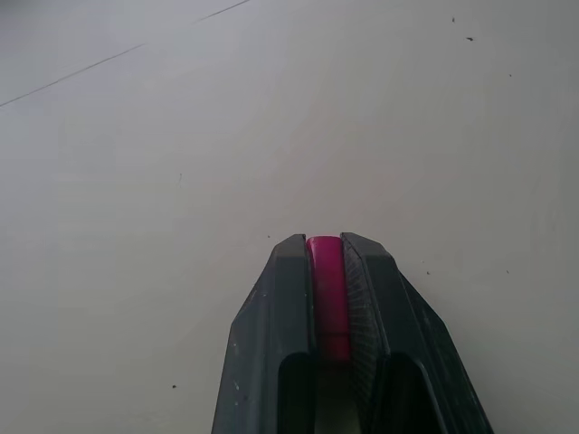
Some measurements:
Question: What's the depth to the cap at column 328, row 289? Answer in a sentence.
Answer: The depth at the cap at column 328, row 289 is 84 millimeters.

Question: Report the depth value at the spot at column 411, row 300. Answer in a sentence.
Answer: The distance between the lens and the spot at column 411, row 300 is 68 millimeters.

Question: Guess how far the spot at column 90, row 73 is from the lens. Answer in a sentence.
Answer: The spot at column 90, row 73 lies at roughly 184 millimeters from the camera.

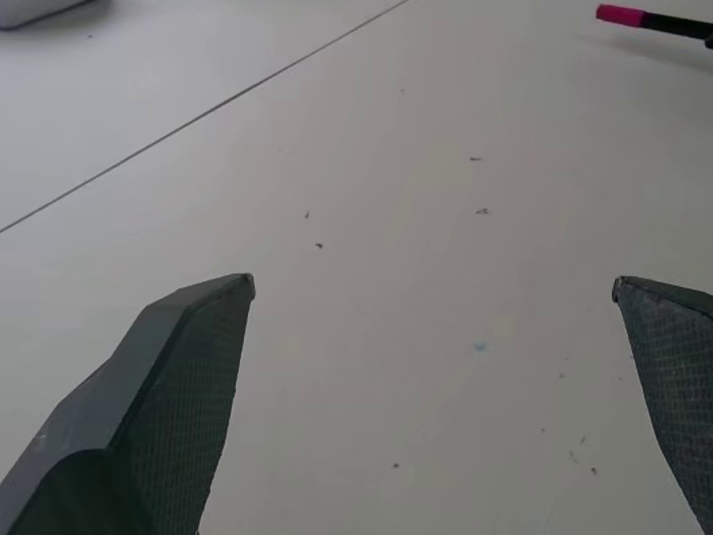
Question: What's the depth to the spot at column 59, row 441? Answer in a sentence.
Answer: The depth at the spot at column 59, row 441 is 60 millimeters.

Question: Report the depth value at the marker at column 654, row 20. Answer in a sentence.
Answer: The distance between the lens and the marker at column 654, row 20 is 332 millimeters.

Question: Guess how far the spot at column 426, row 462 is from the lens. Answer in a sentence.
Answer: The spot at column 426, row 462 lies at roughly 154 millimeters from the camera.

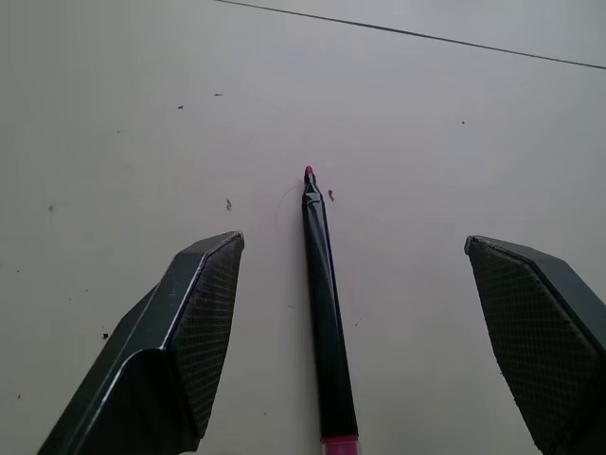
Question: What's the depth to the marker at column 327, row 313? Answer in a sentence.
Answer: The depth at the marker at column 327, row 313 is 127 millimeters.

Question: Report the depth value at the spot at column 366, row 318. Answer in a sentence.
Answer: The distance between the lens and the spot at column 366, row 318 is 130 millimeters.

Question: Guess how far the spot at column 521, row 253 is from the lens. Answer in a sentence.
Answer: The spot at column 521, row 253 lies at roughly 78 millimeters from the camera.

